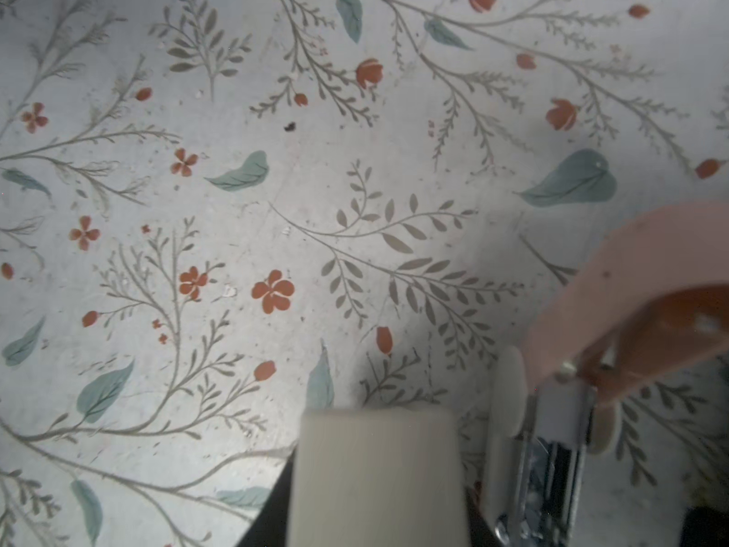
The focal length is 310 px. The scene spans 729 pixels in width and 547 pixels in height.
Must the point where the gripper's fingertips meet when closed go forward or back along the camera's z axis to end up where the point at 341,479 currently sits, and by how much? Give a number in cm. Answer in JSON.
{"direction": "back", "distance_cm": 3.1}

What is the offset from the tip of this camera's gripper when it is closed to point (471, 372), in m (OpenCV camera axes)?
(0.038, -0.014, 0.017)

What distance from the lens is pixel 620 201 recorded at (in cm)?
10.9

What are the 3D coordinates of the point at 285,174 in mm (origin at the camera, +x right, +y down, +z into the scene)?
(-33, -39, 128)

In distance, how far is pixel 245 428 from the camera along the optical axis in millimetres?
123

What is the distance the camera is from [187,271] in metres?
0.13

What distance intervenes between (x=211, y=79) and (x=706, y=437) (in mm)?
227

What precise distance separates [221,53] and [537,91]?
0.14 metres

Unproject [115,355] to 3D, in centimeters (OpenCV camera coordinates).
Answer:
(-10.5, 3.3, 13.4)

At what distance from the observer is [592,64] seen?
0.11 m

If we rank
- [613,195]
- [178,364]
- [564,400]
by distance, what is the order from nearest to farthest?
[564,400] < [613,195] < [178,364]

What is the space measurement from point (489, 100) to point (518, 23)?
3.2 centimetres

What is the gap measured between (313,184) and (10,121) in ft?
0.51

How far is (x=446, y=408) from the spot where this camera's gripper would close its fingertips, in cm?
3.4

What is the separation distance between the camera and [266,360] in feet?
0.41

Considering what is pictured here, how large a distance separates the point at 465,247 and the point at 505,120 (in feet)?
0.16

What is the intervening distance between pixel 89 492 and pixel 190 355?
6.8 cm

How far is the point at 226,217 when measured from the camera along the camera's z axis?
131 millimetres

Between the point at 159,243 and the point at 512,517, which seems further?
the point at 159,243

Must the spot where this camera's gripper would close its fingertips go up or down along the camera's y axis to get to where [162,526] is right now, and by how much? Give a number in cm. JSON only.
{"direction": "down", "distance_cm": 4.6}

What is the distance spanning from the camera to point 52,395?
5.39 inches

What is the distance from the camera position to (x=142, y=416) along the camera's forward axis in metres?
0.13

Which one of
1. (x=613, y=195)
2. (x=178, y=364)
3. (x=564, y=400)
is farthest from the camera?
(x=178, y=364)

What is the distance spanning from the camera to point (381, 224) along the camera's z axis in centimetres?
12.1

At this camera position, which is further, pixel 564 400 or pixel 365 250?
pixel 365 250

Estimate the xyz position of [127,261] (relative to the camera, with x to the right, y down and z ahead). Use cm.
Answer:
(-10.3, -0.5, 13.6)
